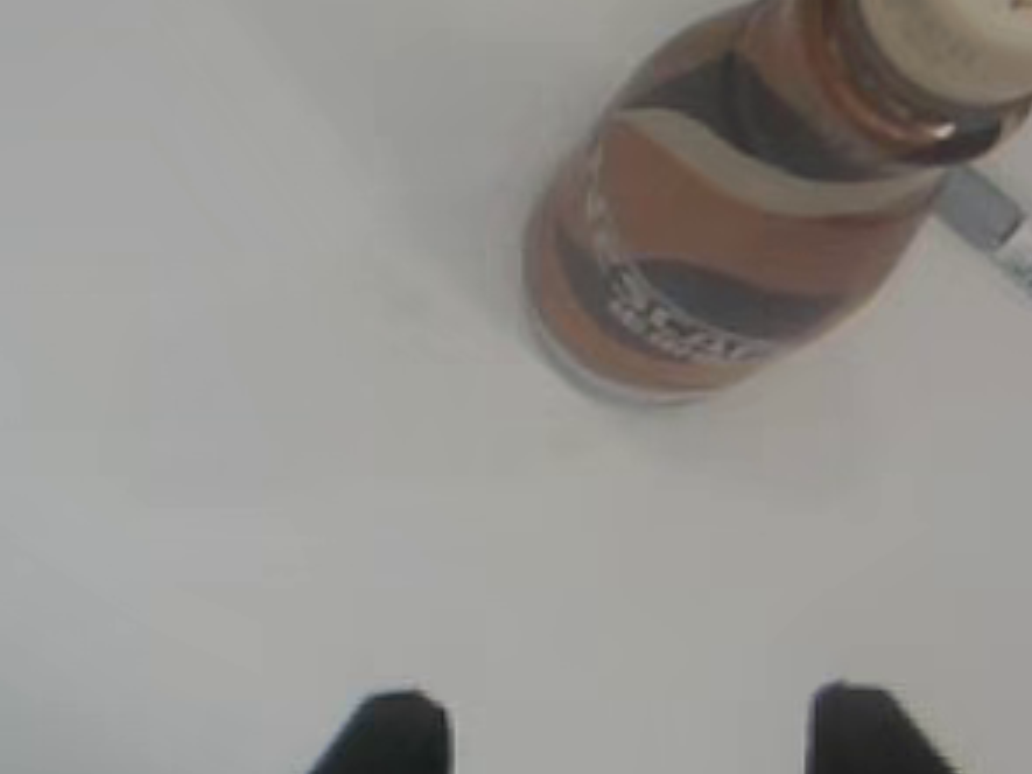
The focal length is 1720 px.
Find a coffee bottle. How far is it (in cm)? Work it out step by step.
Pixel: (750, 190)
Edge pixels: (724, 14), (925, 215)
Size in the image = √((925 - 724)² + (215 - 14)²) = 284 px
Actual size ≈ 4.4 cm
Distance = focal length · actual size / size in the image = 1720 · 4.4 / 284 = 26.6 cm
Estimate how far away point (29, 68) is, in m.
0.343
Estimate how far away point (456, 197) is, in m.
0.362
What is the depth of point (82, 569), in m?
0.324
